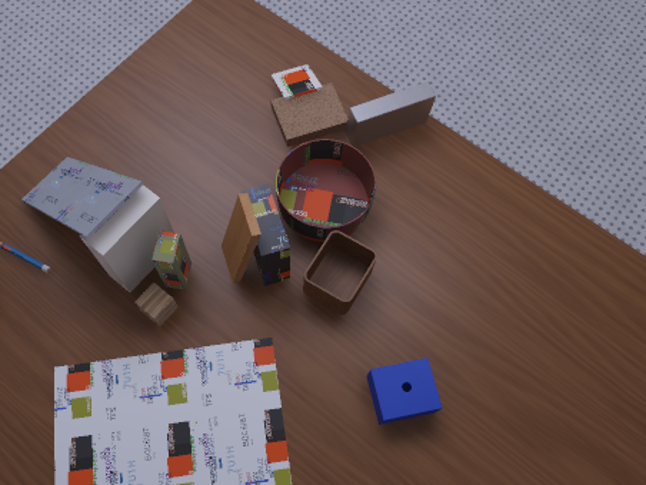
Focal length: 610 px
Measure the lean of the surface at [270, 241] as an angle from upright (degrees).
90°
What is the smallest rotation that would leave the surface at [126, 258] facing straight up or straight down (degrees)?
90°
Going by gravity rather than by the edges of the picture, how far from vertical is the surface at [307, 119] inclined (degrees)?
90°
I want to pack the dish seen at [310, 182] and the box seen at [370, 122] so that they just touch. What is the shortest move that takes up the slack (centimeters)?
3.2 cm
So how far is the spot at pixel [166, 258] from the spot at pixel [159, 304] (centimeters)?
7.7 cm
